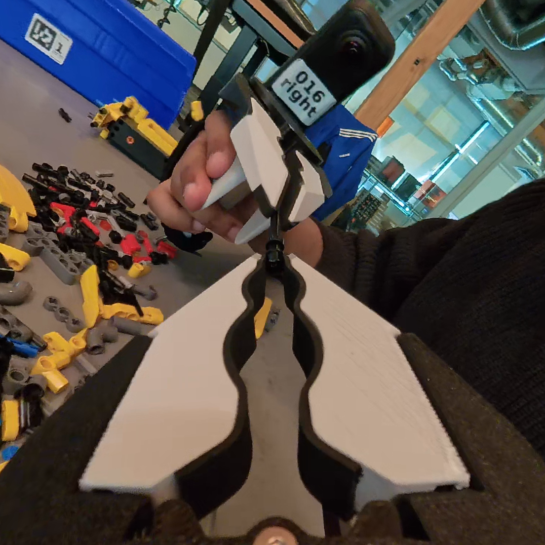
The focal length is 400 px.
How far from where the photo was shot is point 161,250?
32.3cm

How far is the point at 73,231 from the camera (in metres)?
0.257

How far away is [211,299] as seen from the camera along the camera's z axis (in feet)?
0.352

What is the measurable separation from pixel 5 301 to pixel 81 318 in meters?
0.037

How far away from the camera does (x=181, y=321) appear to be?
9.9 cm

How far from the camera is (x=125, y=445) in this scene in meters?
0.068

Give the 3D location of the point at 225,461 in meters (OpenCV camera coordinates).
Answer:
(-0.008, 0.033, 0.067)

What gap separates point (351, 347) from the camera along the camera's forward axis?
9.0cm

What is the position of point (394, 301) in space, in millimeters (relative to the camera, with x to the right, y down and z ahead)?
(128, 33, 415)

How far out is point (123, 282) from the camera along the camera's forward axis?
0.823 feet

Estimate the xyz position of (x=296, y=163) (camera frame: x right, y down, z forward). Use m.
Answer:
(0.014, -0.062, 0.234)

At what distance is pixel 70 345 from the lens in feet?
0.595

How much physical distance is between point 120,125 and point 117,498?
42.2 centimetres

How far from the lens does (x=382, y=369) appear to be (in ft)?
0.276
